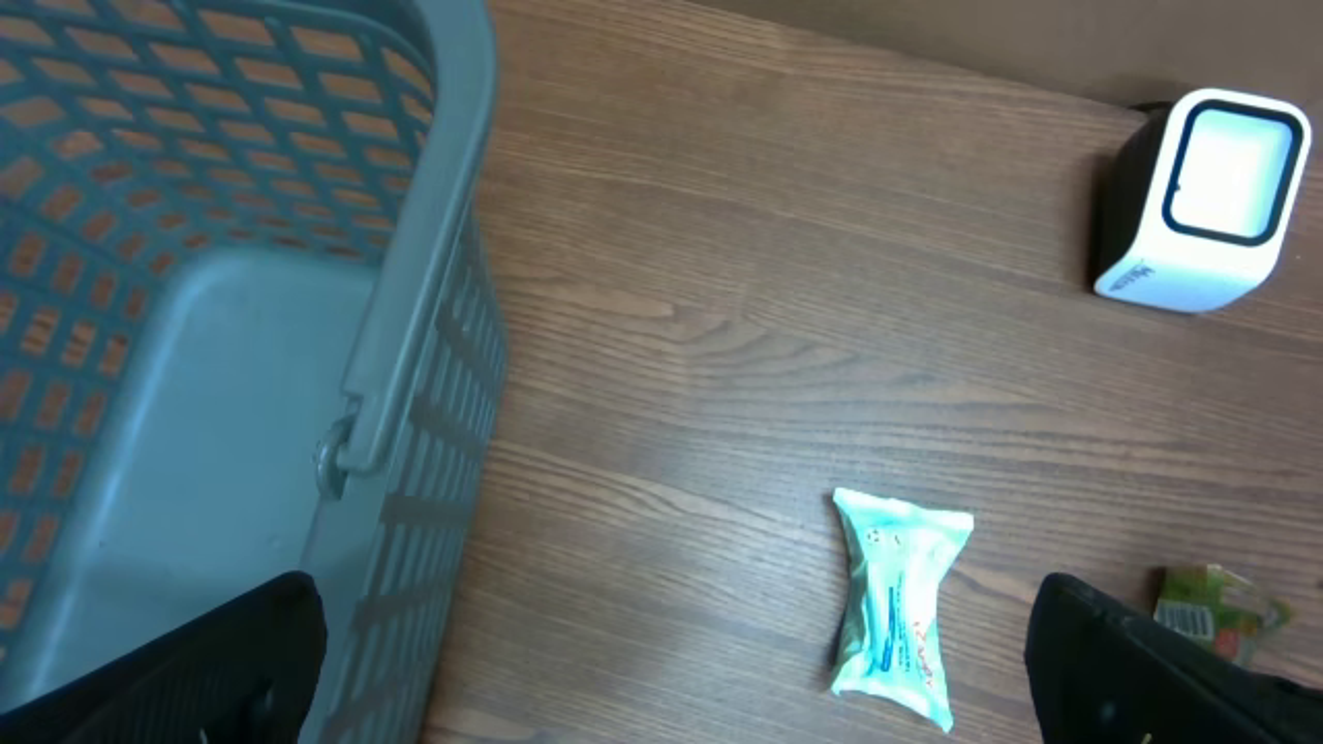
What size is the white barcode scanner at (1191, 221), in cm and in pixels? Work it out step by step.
Actual span ≈ 14.2 cm
Edges: (1167, 309), (1228, 92)
Apparent span = √((1228 − 1167)² + (309 − 92)²) = 225 px
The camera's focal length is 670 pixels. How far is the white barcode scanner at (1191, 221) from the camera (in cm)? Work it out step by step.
Distance from the camera = focal length × actual span / apparent span = 670 × 14.2 / 225 = 42.3 cm
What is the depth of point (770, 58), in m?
0.529
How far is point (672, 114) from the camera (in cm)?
51.5
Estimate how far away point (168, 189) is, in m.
0.387
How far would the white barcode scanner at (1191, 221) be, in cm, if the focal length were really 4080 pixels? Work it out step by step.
Distance from the camera = focal length × actual span / apparent span = 4080 × 14.2 / 225 = 257.5 cm
